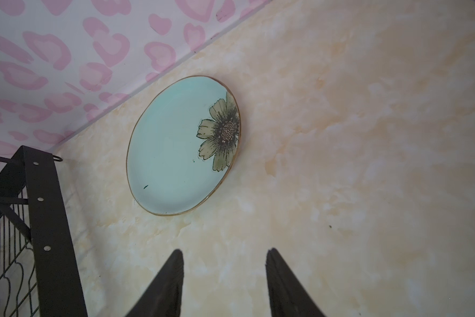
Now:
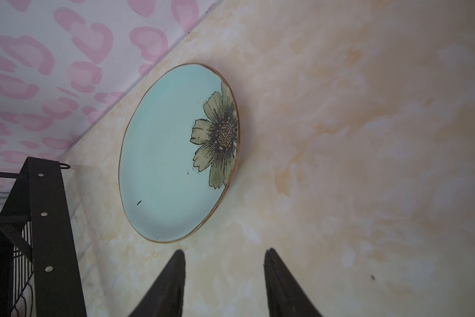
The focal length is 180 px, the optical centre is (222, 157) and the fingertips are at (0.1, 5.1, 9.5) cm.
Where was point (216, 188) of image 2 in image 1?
[219, 171]
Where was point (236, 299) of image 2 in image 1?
[233, 258]
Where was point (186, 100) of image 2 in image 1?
[194, 104]
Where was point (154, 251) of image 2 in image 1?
[157, 229]
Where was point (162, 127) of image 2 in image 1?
[169, 125]
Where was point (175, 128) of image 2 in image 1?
[182, 126]
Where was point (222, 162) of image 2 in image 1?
[224, 151]
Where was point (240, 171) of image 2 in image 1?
[238, 159]
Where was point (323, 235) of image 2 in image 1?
[299, 202]
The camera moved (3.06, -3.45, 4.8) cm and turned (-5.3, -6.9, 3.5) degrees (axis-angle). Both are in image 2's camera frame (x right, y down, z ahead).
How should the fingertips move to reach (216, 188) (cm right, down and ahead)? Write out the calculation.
Same point in image 1: (219, 171)
Lens distortion: small
Without the rotation = (219, 171) rotated by (5.3, 6.9, -3.5) degrees = (241, 154)
Parallax in y = 154 - 188 = -34 px
Pixels from centre = 154 - 157 = -3 px
Depth = (focal length * move down - pixels from centre * move ahead) / parallax = (180 * (-3.45) - (-3) * 4.8) / (-34) = (-621 - (-14.4)) / (-34) = -606.6 / (-34) = 17.8 cm
Right of the camera ~ -0.6 cm
Down from the camera ~ 2.9 cm
From the fingertips = (right, down, depth) - fingertips = (-0.6, 2.9, 17.8) - (0.1, 5.1, 9.5) = (-0.7, -2.2, 8.3) cm
Between the fingers? no
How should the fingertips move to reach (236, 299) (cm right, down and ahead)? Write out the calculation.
Same point in image 1: (233, 258)
Lens distortion: small
Without the rotation = (233, 258) rotated by (5.3, 6.9, -3.5) degrees = (260, 237)
Parallax in y = 237 - 299 = -62 px
Pixels from centre = 237 - 157 = 80 px
Depth = (focal length * move down - pixels from centre * move ahead) / parallax = (180 * (-3.45) - 80 * 4.8) / (-62) = (-621 - 384) / (-62) = -1005 / (-62) = 16.2 cm
Right of the camera ~ 1.3 cm
Down from the camera ~ 12.0 cm
From the fingertips = (right, down, depth) - fingertips = (1.3, 12.0, 16.2) - (0.1, 5.1, 9.5) = (1.2, 6.9, 6.7) cm
Between the fingers? no
